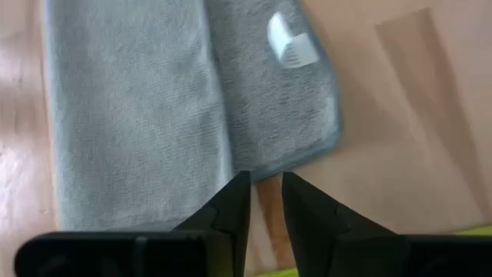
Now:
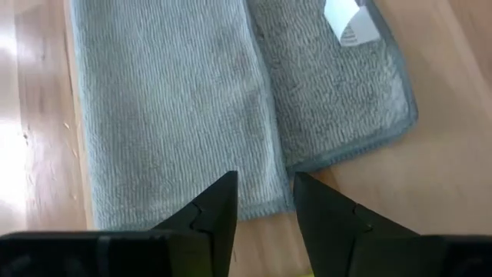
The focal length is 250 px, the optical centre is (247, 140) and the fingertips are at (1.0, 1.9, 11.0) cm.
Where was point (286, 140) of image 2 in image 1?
[237, 152]
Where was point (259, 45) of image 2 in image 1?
[215, 67]
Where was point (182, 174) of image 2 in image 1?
[144, 186]
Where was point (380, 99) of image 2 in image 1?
[318, 114]
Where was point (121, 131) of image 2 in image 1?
[89, 148]
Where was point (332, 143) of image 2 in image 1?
[277, 154]
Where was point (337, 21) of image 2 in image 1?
[282, 47]
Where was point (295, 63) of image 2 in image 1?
[246, 83]
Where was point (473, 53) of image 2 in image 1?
[394, 74]
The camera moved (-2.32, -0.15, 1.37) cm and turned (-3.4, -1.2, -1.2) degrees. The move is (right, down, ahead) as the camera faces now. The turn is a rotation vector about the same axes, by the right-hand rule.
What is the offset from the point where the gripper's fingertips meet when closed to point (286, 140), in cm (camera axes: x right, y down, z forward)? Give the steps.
In image 1: (237, 152)
Lens distortion: small
Without the rotation = (237, 152) rotated by (3.4, 1.2, 1.2) degrees = (242, 137)
Shift in x = 242 − 286 = -44 px
Pixels from centre = 242 − 247 = -5 px
Depth = (focal length × move right − pixels from centre × move ahead) ÷ shift = (250 × (-2.32) − (-5) × 1.37) ÷ (-44) = (-580 − (-6.85)) ÷ (-44) = -573.15 ÷ (-44) = 13.0 cm
Right of the camera = (x − centre x) × depth ÷ focal length = (286 − 247) × 13.0 ÷ 250 = 2.0 cm
Down from the camera = (y − centre y) × depth ÷ focal length = (140 − 140) × 13.0 ÷ 250 = 0.0 cm
From the fingertips = (right, down, depth) − fingertips = (2.0, 0.0, 13.0) − (1.0, 1.9, 11.0) = (1.0, -1.9, 2.0) cm
Between the fingers? no
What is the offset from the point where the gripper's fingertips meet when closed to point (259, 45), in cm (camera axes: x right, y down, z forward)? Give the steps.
In image 1: (215, 67)
Lens distortion: small
Without the rotation = (215, 67) rotated by (3.4, 1.2, 1.2) degrees = (221, 50)
Shift in x = 221 − 259 = -38 px
Pixels from centre = 221 − 247 = -26 px
Depth = (focal length × move right − pixels from centre × move ahead) ÷ shift = (250 × (-2.32) − (-26) × 1.37) ÷ (-38) = (-580 − (-35.62)) ÷ (-38) = -544.38 ÷ (-38) = 14.3 cm
Right of the camera = (x − centre x) × depth ÷ focal length = (259 − 247) × 14.3 ÷ 250 = 0.7 cm
Down from the camera = (y − centre y) × depth ÷ focal length = (45 − 140) × 14.3 ÷ 250 = -5.4 cm
From the fingertips = (right, down, depth) − fingertips = (0.7, -5.4, 14.3) − (1.0, 1.9, 11.0) = (-0.3, -7.3, 3.3) cm
Between the fingers? no
